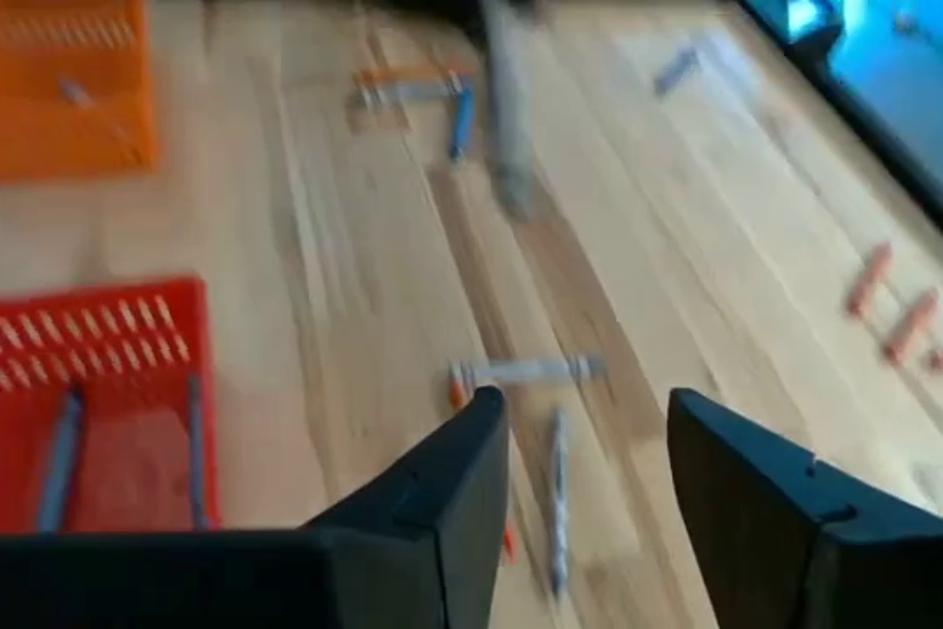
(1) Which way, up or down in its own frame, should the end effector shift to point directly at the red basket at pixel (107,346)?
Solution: down
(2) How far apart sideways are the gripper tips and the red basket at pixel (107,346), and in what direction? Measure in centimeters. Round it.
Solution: left by 21 centimeters
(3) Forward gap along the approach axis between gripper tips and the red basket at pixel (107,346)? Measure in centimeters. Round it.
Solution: ~14 centimeters
